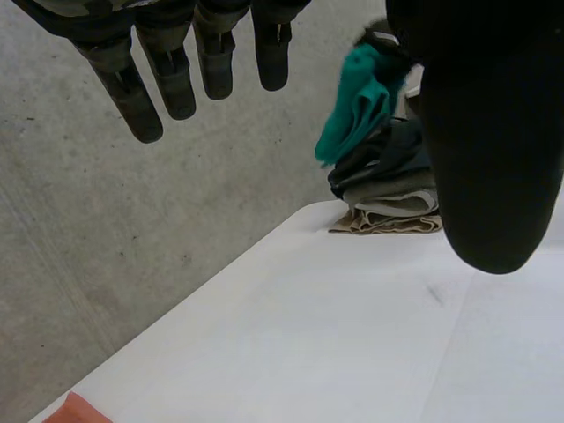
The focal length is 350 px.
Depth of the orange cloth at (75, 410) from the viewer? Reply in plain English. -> The distance from the camera to the orange cloth at (75, 410) is 19.6 inches.
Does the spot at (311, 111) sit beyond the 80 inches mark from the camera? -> nope
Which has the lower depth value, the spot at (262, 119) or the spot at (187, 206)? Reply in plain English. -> Of the spot at (262, 119) and the spot at (187, 206), the camera is closer to the spot at (187, 206).
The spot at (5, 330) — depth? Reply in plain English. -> The spot at (5, 330) appears at a camera distance of 20.6 inches.
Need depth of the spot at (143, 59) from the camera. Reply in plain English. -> The distance from the camera to the spot at (143, 59) is 28.2 inches.
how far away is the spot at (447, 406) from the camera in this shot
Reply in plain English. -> The distance from the camera to the spot at (447, 406) is 11.8 inches.
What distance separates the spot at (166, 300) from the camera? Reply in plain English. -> The spot at (166, 300) has a depth from the camera of 28.2 inches.
